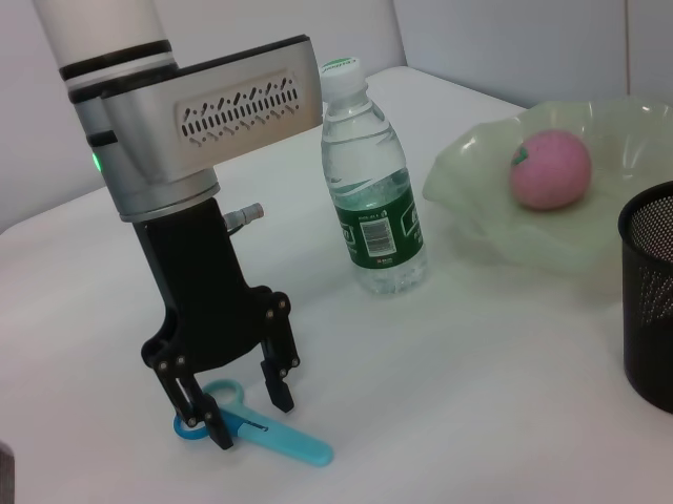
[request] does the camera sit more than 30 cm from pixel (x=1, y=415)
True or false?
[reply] True
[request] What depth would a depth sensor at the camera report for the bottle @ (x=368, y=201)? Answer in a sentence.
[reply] The bottle @ (x=368, y=201) sits about 44.9 cm away.
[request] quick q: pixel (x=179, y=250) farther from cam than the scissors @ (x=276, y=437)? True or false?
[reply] False
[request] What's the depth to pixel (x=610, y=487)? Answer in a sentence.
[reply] Its depth is about 32.5 cm.
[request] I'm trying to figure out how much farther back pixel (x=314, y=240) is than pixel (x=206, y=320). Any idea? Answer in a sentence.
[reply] My estimate is 24.3 cm.
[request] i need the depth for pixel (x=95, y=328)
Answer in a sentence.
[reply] Its depth is about 57.2 cm.
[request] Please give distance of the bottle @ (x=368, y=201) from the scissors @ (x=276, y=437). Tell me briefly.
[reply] Estimated: 17.1 cm.
